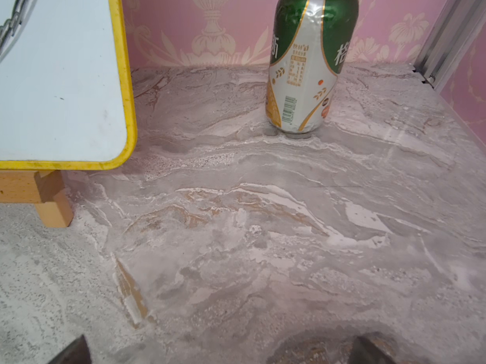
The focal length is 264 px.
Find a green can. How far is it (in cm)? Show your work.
Location: (308, 53)
Edges: (270, 48), (345, 57)
Size in the image = √((345 - 270)² + (57 - 48)²) = 76 px
Physical size ≈ 6.1 cm
Distance = focal length × physical size / size in the image = 264 × 6.1 / 76 = 21.2 cm
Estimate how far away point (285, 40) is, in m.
0.216
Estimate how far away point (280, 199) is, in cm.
22.7
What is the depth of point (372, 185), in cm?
23.4
